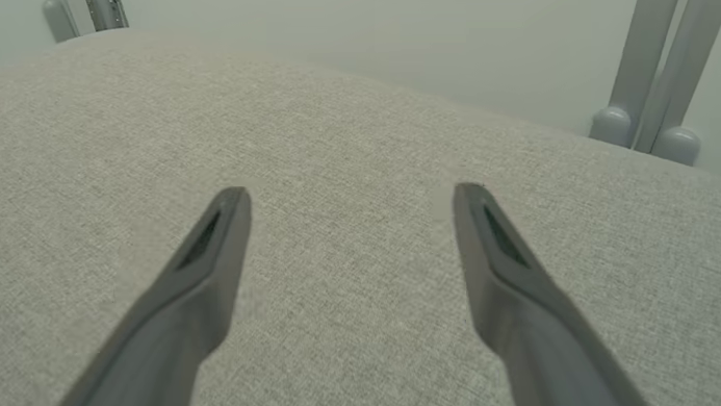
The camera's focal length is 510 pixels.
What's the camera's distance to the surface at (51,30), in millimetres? roughly 984 mm
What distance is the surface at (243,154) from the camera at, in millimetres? roughly 306 mm
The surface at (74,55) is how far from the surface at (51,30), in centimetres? roughly 66.8 cm
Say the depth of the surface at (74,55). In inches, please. roughly 18.2 in
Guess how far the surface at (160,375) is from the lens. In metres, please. roughly 0.069 m
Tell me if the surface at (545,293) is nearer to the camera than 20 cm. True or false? true
